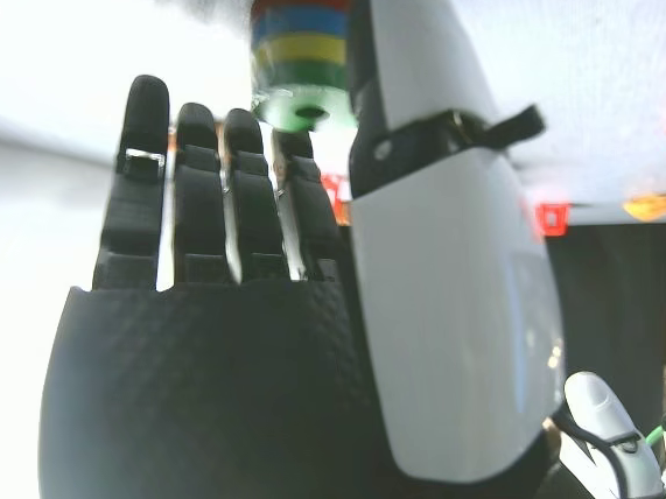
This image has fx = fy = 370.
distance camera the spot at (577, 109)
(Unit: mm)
199 mm
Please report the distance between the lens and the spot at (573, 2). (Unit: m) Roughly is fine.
0.12 m
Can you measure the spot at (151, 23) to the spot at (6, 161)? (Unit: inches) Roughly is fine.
10 in
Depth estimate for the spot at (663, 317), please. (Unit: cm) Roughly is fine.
80 cm
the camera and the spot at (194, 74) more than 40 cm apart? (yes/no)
no
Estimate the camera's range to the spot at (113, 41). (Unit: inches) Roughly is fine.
6 in
